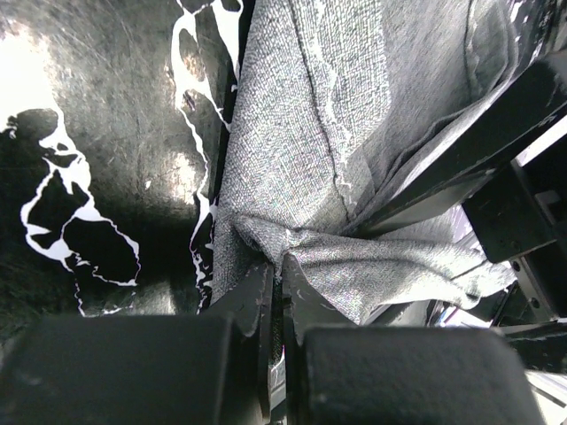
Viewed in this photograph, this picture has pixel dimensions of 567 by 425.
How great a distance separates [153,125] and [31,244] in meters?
0.043

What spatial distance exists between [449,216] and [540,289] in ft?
0.226

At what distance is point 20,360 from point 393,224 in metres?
0.174

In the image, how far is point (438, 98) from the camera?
210mm

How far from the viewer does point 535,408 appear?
0.029 m

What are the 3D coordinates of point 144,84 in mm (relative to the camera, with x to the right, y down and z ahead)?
(-37, -35, 90)

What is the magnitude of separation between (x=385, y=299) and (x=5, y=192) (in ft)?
0.517

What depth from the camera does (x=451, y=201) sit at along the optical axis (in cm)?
17.7

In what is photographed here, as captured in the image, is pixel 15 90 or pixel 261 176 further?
pixel 261 176

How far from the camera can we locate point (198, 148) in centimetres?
11.0

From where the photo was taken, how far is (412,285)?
18.7 centimetres

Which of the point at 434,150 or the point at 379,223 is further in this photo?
the point at 434,150

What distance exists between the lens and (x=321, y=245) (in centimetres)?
15.9

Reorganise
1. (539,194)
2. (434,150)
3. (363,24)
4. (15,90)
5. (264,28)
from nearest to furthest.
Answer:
(15,90)
(264,28)
(363,24)
(539,194)
(434,150)

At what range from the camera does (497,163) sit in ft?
0.485

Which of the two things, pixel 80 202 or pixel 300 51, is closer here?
pixel 80 202

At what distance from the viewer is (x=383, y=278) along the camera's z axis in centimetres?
17.0

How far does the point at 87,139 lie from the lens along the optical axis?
8.5cm

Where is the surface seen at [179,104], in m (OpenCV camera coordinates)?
(-0.030, -0.032, 0.100)

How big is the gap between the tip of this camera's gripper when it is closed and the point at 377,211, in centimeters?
6.1

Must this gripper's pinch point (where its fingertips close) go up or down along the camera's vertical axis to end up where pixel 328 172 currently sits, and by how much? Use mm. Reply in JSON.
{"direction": "up", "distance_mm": 39}

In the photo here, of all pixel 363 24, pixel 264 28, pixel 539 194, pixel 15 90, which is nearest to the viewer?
pixel 15 90

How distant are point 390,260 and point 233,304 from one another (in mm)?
112

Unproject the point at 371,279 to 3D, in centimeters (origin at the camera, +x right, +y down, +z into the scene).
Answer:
(4.2, 3.1, 16.6)

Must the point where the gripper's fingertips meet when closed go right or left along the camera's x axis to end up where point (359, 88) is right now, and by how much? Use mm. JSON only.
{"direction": "right", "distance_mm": 33}

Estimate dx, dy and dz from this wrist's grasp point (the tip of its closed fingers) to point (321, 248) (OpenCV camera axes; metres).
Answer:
(0.018, -0.004, 0.008)

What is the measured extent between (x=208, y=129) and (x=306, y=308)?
63 millimetres
